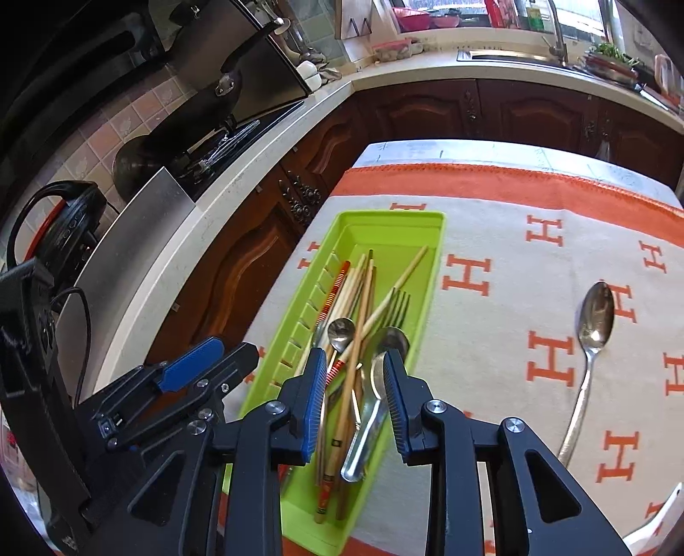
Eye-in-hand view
[request] Tell me how far it is between the big spoon at 372,411 and the pan at 205,128. Answer in millimeters. Roughly is fine.
[reply] 659
[request] How far away from the viewer does the lime-green utensil tray at 393,216 sit in millimeters? Roughly is fine.
[reply] 259
[request] How far does the camera sit from the pan at 205,128 in millimeters? Roughly is fine.
[reply] 457
[request] The big spoon at 372,411 or the surface at 194,332: which one is nearer the camera?
[reply] big spoon at 372,411
[request] Range to the surface at 292,102 in millimeters? Roughly is fine.
[reply] 594
[request] what is distance of the surface at 372,447 to the camera
Answer in millimeters. Roughly is fine.
[reply] 158
